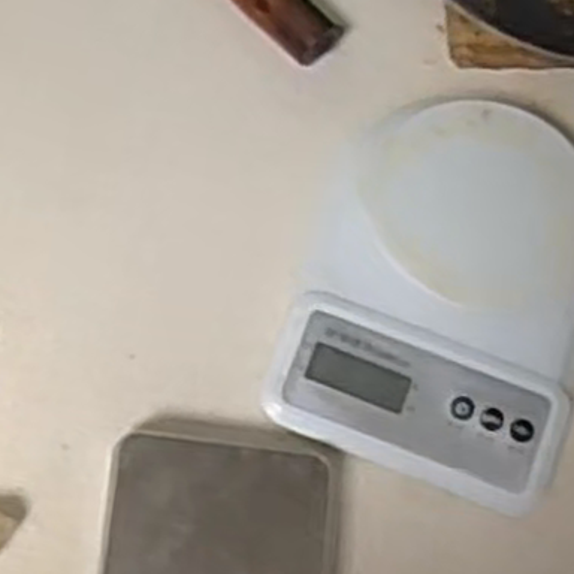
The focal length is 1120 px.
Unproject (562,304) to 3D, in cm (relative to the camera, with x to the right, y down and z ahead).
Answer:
(13.5, 0.8, 57.8)

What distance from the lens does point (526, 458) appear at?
564mm

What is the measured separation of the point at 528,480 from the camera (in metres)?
0.562

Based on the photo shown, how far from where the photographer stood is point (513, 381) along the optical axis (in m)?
0.569

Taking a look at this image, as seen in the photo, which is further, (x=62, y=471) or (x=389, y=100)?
(x=389, y=100)

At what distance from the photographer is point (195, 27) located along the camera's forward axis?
642 mm

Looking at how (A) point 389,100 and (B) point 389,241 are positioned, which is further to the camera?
(A) point 389,100

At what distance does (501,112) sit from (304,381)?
181 mm

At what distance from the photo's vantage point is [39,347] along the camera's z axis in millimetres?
567

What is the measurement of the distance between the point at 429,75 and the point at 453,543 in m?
0.257

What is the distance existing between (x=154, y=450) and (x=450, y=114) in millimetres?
237

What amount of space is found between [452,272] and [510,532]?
0.129 metres

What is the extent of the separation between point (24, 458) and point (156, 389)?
74 mm

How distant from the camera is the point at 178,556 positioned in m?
0.517

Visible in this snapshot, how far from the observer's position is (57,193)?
1.977 feet

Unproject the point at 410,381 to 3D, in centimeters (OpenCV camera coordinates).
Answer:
(6.0, 4.7, 56.8)

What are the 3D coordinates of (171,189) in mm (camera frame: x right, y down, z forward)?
(-64, -54, 617)

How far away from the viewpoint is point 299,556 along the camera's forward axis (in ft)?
1.723

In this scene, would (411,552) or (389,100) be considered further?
(389,100)

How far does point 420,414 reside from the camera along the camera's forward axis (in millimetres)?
565

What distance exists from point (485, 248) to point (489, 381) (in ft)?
0.217
